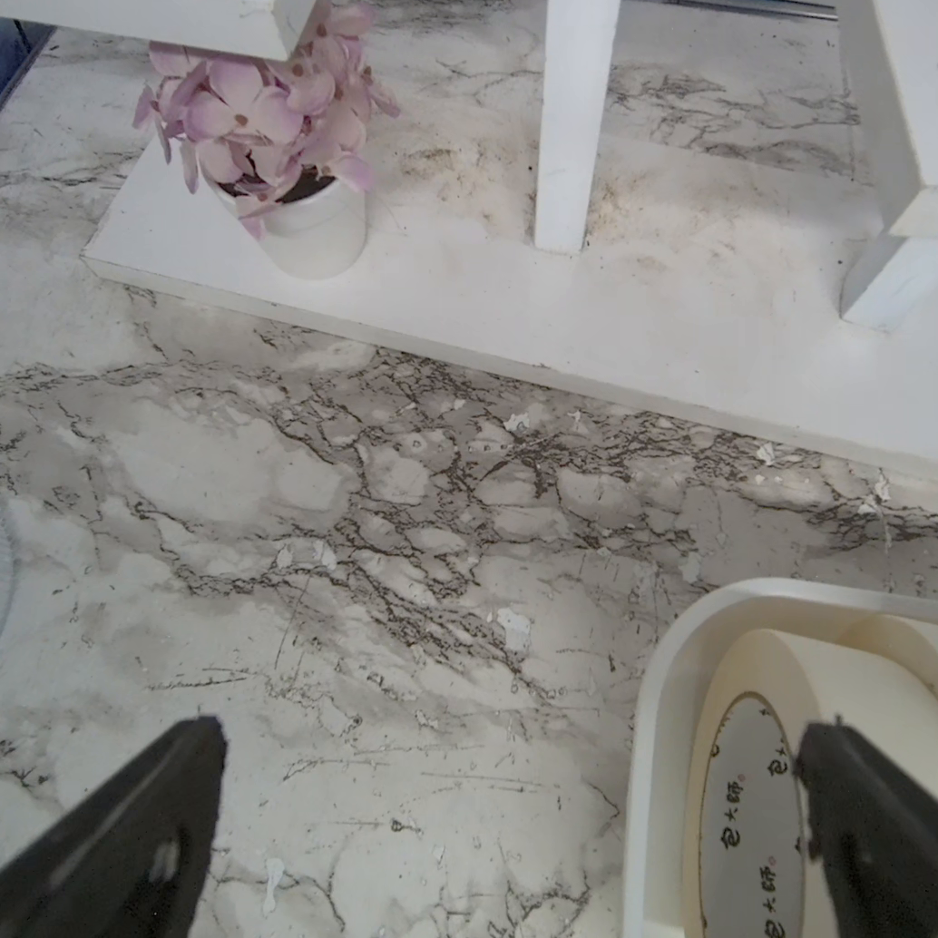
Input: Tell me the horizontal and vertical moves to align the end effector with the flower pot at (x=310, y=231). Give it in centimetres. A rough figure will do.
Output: left by 9 cm, up by 3 cm
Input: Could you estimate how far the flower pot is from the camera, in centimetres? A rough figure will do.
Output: 27 cm
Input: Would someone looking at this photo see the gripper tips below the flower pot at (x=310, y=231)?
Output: yes
